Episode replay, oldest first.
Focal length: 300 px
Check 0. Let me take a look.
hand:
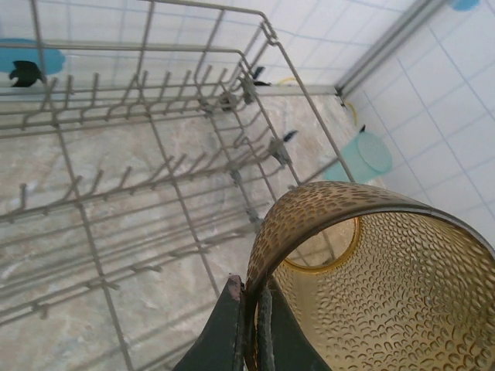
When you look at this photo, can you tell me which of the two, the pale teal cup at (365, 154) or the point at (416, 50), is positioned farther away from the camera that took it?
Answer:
The point at (416, 50).
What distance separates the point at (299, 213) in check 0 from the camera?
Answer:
About 103 mm.
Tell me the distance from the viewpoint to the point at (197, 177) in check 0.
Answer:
About 441 mm.
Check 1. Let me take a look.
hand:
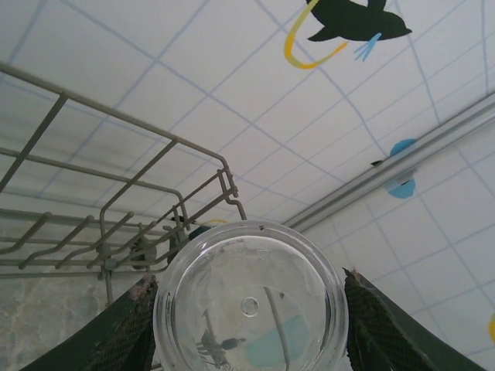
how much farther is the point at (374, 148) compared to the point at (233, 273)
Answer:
About 396 mm.
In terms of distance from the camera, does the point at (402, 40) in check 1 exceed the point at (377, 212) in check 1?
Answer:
No.
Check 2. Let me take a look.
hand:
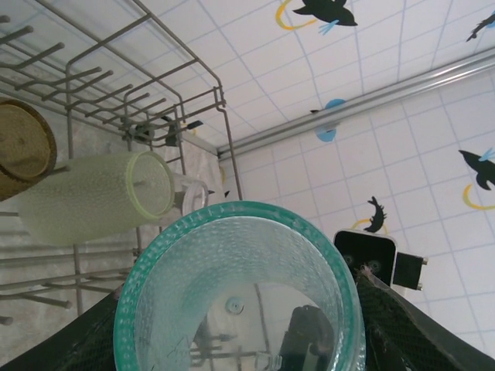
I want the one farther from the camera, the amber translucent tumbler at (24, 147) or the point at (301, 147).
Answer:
The point at (301, 147).
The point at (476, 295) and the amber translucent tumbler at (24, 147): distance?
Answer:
About 737 mm.
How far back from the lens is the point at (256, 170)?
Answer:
About 801 mm.
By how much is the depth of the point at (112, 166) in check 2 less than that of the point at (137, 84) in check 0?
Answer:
223 mm.
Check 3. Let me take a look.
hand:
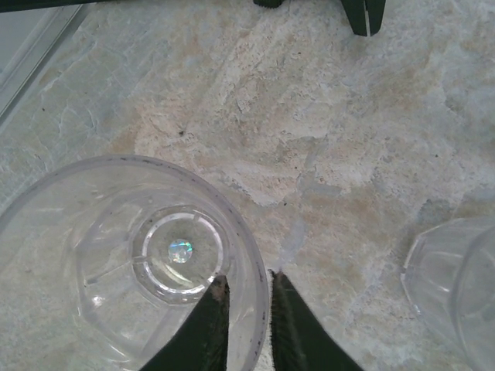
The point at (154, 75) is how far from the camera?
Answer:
About 180 mm.
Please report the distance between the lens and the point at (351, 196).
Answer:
About 175 mm.
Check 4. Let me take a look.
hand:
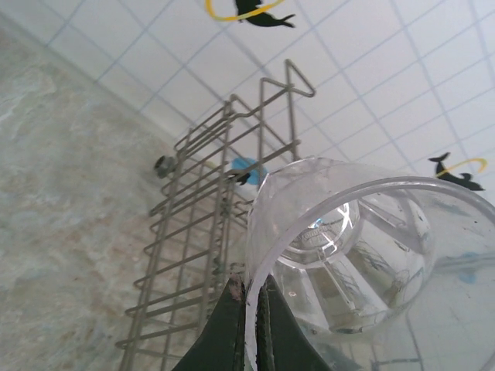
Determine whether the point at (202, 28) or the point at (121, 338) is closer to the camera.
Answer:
The point at (121, 338).
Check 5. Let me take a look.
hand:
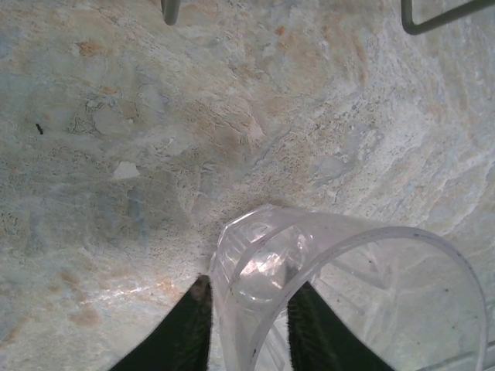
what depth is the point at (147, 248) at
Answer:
About 148 mm.
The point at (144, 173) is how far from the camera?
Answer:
About 144 mm.
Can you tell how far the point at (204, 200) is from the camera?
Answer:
About 154 mm.
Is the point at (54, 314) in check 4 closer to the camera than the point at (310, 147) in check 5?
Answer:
No.
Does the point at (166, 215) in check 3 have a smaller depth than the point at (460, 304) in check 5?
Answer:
Yes.
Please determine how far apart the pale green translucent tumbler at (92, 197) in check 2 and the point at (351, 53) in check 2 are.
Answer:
About 494 mm.
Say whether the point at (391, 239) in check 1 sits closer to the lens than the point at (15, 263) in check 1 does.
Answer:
No.
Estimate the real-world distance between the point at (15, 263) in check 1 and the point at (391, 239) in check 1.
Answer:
About 532 mm.
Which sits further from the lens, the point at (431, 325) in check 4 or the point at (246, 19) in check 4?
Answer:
The point at (246, 19) in check 4.
